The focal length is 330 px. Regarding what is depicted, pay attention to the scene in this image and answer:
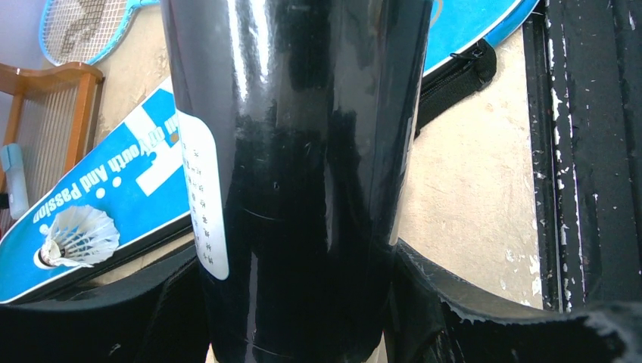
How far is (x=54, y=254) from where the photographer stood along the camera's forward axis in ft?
1.045

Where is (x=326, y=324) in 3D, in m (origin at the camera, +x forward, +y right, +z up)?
(0.087, 0.000, -0.037)

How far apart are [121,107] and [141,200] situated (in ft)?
0.527

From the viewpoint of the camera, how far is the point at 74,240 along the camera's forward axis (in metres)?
0.331

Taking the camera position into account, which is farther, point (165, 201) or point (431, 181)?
point (165, 201)

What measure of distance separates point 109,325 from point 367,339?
69mm

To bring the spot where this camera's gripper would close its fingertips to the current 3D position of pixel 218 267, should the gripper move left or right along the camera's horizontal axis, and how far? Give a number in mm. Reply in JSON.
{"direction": "left", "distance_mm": 20}

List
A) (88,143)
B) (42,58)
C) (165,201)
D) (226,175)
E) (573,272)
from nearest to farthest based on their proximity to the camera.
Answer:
(226,175) < (573,272) < (165,201) < (88,143) < (42,58)

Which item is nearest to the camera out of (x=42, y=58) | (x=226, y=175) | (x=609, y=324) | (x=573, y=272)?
(x=609, y=324)

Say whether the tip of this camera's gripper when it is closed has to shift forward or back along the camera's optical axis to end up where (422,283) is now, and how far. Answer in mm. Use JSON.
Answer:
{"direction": "back", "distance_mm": 52}

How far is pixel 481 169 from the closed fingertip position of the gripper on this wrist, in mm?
169

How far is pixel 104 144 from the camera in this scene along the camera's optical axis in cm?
38.5

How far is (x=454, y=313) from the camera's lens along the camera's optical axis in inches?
2.94

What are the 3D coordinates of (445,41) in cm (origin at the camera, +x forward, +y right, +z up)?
(26.4, 9.8, 11.7)

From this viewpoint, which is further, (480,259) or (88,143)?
(88,143)

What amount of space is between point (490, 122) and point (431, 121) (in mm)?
44

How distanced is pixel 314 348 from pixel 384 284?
26mm

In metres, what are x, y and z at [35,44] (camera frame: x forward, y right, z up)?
(0.554, -0.498, 0.240)

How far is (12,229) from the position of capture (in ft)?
1.312

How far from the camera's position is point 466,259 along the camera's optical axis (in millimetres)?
244

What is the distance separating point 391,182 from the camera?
0.079 m

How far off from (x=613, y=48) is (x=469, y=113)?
10.2 cm

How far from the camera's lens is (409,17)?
0.065m

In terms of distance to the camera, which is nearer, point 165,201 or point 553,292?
point 553,292

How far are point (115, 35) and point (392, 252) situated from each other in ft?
1.773

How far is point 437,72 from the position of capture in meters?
0.261

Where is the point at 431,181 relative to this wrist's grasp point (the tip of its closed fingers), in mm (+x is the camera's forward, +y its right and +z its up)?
(116, 94, 28)
